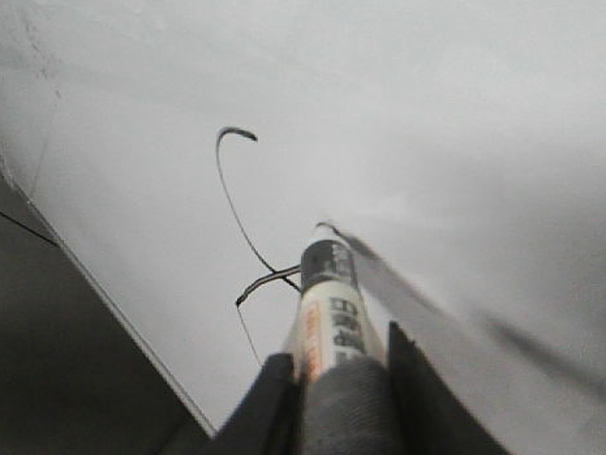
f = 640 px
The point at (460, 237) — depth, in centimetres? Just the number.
16

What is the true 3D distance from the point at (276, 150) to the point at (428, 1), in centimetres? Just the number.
9

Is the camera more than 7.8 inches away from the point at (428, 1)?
No.

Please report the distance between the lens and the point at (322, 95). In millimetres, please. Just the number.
177

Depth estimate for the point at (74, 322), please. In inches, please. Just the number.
41

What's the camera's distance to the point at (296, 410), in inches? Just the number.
4

